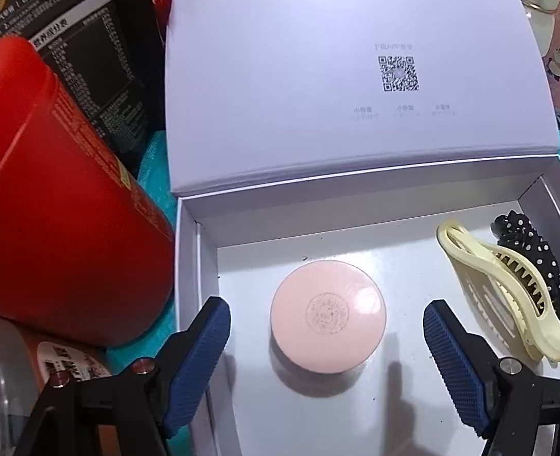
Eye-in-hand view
**Question:** How much is the distance from the spot at pixel (283, 89) to the spot at pixel (295, 145) (millimeters)?
**Answer:** Roughly 27 mm

**Question:** How much is the distance from the spot at pixel (426, 50) to the spot at pixel (328, 409) (millimeters)?
**Answer:** Roughly 190 mm

**Question:** How much is the distance from the spot at pixel (467, 367) to the spot at pixel (448, 115) (millimeters)?
**Answer:** Roughly 116 mm

**Question:** Determine whether the spot at pixel (283, 89) is positioned at a distance of less than 80 mm from the camera. Answer yes or no.
**Answer:** No

